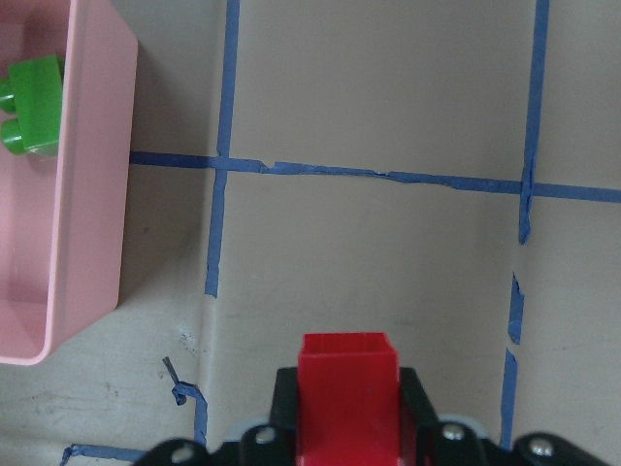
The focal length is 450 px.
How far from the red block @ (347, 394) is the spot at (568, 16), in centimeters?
Roughly 34.6 centimeters.
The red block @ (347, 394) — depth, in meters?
Roughly 0.138 meters.
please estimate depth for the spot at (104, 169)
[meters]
Roughly 0.308 meters.
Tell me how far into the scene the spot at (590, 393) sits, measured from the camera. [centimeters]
Roughly 34.7 centimeters.
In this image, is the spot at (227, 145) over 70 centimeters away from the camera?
No.
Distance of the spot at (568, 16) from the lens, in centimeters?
Roughly 34.0 centimeters.
